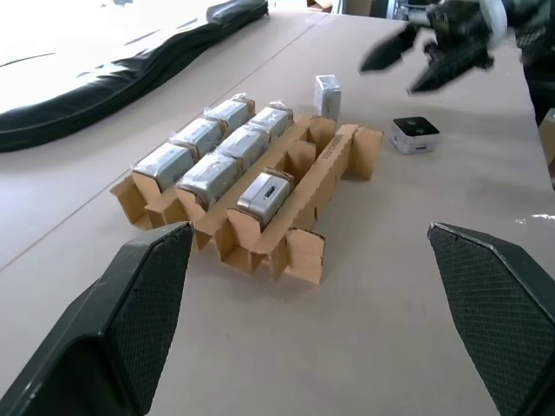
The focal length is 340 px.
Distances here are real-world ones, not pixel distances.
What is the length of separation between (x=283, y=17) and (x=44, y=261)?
2.222 ft

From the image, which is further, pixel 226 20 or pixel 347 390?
pixel 226 20

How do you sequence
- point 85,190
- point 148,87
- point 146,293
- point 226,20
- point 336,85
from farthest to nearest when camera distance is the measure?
point 226,20 > point 148,87 > point 336,85 > point 85,190 > point 146,293

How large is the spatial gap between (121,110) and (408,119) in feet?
1.087

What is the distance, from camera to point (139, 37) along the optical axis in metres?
0.495

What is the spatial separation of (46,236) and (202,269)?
0.430 ft

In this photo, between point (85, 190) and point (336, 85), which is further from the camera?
point (336, 85)

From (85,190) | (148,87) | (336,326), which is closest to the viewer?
(336,326)

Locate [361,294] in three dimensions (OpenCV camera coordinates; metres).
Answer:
(0.053, 0.053, 0.224)

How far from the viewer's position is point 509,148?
34.8cm

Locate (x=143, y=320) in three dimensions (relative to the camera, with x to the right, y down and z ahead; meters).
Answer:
(-0.028, 0.022, 0.068)

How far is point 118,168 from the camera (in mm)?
326

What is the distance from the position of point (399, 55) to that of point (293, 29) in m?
0.342

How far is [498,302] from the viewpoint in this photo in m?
0.071

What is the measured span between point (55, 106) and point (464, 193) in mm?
409

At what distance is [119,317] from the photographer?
0.197 feet

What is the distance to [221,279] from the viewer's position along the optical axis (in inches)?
9.27

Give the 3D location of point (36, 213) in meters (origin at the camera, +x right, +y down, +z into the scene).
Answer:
(-0.203, 0.000, 0.279)

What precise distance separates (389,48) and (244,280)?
1.009 ft

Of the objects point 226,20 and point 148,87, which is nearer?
point 148,87

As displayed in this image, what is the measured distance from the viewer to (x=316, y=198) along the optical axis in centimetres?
25.3

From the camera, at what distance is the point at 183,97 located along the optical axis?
1.434 feet

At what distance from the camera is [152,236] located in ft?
0.278
